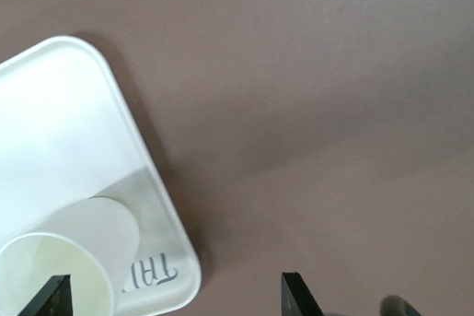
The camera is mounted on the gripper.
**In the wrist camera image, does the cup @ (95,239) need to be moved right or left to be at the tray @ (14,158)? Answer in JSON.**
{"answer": "left"}

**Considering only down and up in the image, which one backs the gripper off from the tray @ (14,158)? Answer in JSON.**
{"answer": "down"}

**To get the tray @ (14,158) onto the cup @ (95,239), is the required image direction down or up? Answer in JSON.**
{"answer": "down"}

